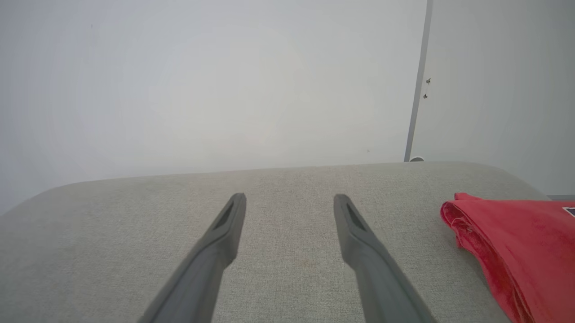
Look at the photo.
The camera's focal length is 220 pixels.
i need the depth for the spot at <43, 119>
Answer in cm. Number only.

63.0

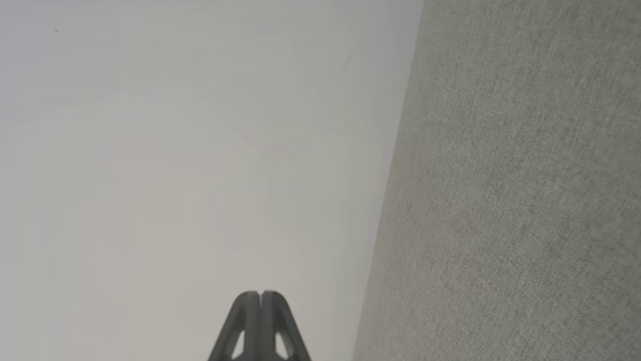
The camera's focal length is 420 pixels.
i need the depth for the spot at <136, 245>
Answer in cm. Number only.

57.3

